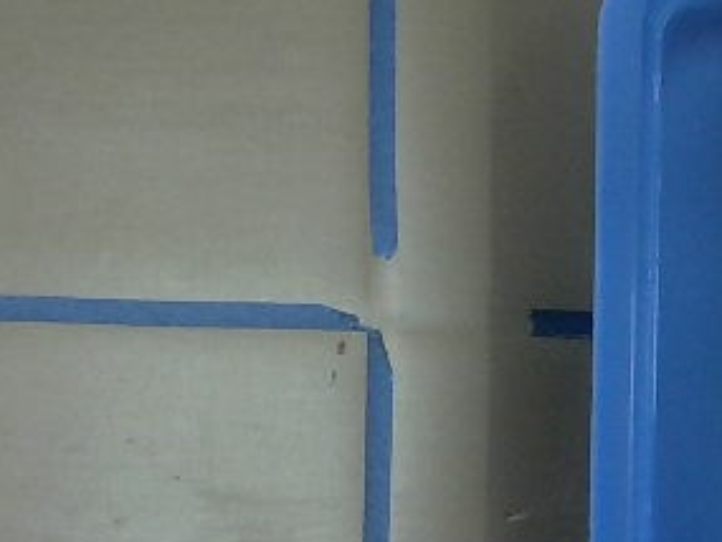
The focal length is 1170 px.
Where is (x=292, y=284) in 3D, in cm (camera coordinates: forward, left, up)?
(44.6, 2.6, -0.5)

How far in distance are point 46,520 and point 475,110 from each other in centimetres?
23.3

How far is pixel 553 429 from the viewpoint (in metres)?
0.442

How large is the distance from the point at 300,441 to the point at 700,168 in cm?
18.1

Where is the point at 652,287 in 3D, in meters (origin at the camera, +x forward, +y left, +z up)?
(0.426, -0.106, -0.006)

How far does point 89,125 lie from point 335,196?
0.098 m

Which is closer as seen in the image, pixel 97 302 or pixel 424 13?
pixel 424 13

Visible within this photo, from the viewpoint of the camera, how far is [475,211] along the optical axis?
434 mm

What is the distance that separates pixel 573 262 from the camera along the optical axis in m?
0.432

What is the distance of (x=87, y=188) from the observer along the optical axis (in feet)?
1.476

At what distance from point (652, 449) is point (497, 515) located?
6.3 centimetres

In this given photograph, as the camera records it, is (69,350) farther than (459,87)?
Yes

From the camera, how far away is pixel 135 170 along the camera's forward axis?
44.6 centimetres

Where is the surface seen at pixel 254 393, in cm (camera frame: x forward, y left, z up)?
(45.4, 4.1, -4.7)

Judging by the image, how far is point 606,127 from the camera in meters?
0.391

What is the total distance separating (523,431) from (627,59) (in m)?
0.145

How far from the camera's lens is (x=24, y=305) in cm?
45.9

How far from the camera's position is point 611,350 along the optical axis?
1.320 ft

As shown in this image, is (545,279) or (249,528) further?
(249,528)

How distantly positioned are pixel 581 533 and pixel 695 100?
6.56 inches

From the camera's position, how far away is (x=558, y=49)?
1.382 ft
